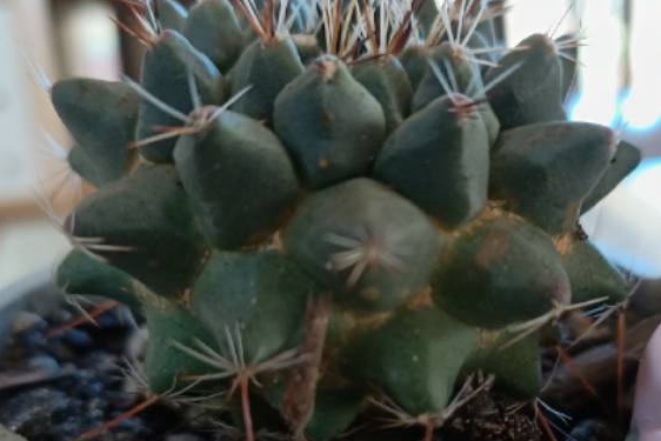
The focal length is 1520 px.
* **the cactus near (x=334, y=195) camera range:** 150 millimetres
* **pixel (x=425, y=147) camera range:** 150 millimetres
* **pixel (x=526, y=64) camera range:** 168 millimetres
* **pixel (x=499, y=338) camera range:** 162 millimetres
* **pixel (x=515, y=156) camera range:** 158 millimetres
